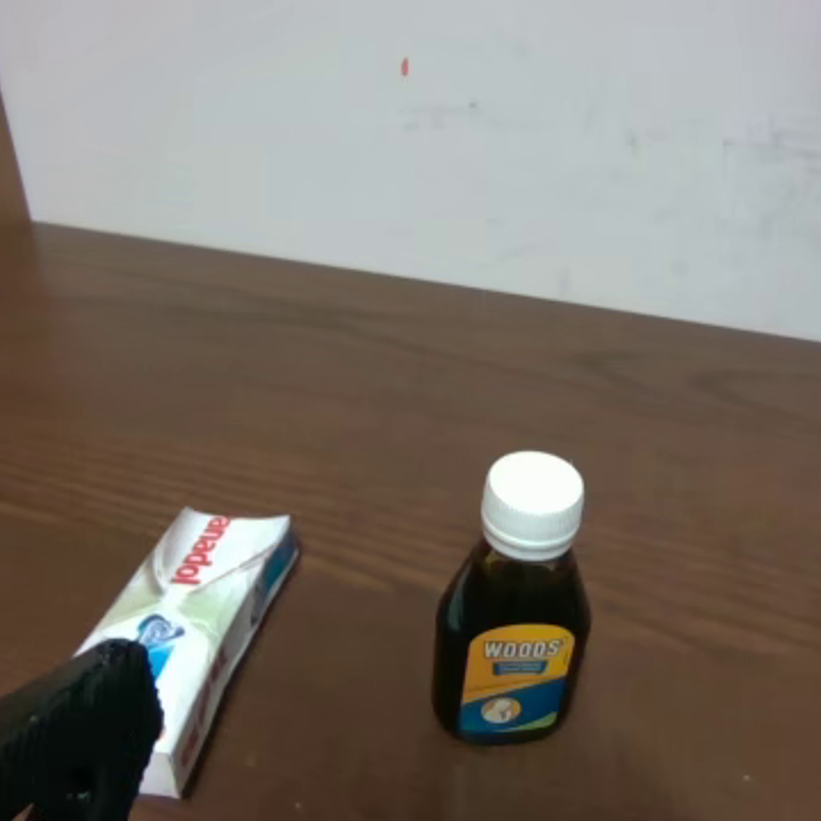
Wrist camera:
- the white cap located at (534, 480) distance (gripper tips): 12.7 centimetres
- required lateral move for the white toothpaste box located at (190, 607): Left
- lateral correction for the bottle located at (514, 619): Right by 0.7 centimetres
- distance camera to the white toothpaste box located at (190, 607): 26.9 centimetres
- fingers to the bottle located at (514, 619) forward along the gripper's pointing direction: 10.9 centimetres
